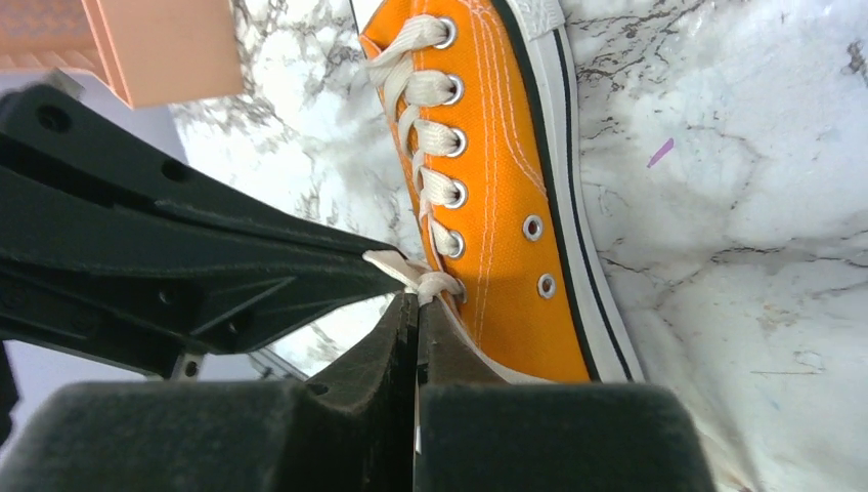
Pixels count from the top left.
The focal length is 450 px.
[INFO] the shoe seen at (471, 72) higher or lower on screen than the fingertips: higher
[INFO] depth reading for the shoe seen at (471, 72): 13.9cm
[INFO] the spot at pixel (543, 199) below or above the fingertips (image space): above
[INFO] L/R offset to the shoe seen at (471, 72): right: 1.6cm
